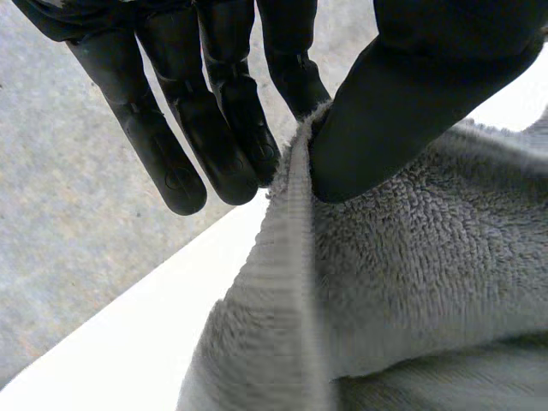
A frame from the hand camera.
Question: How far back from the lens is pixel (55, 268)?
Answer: 56.0 cm

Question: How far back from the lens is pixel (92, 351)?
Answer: 47.7 cm

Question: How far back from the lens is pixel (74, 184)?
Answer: 55.7 cm

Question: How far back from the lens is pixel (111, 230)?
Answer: 59.0 cm

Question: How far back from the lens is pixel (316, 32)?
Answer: 71.4 cm

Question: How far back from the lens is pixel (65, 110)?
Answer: 53.9 cm

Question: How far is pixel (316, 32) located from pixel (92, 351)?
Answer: 71.9 cm

